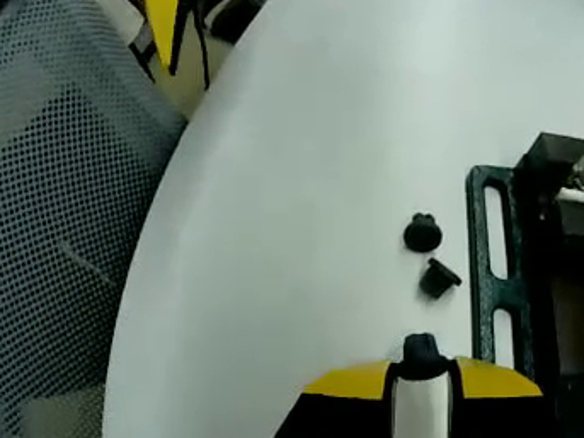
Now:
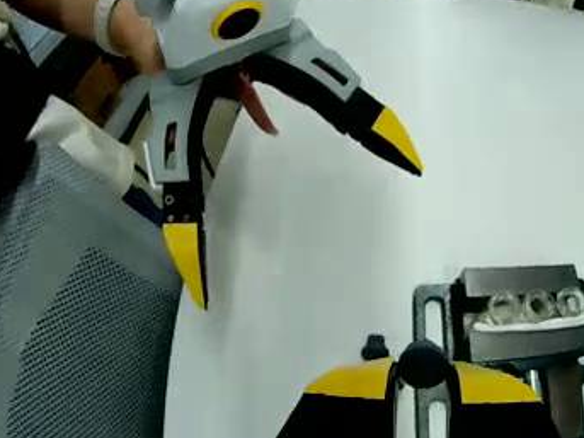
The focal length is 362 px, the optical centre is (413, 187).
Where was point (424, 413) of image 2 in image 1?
[488, 315]
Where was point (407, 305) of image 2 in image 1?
[459, 190]
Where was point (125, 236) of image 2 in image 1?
[116, 84]
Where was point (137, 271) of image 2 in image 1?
[118, 133]
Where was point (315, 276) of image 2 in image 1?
[345, 148]
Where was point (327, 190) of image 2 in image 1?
[363, 67]
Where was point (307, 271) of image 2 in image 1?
[334, 142]
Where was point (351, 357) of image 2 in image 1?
[387, 243]
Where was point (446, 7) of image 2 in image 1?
out of view
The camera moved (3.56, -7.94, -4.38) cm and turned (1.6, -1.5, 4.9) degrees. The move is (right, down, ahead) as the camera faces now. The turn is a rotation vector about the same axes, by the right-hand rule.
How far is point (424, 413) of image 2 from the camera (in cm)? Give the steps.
Match in image 1: (488, 315)
Lens distortion: too large to triangulate
Depth ≈ 19.8 cm
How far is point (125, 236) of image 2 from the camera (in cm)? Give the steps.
Match in image 1: (116, 84)
Lens distortion: too large to triangulate
Depth ≈ 20.7 cm
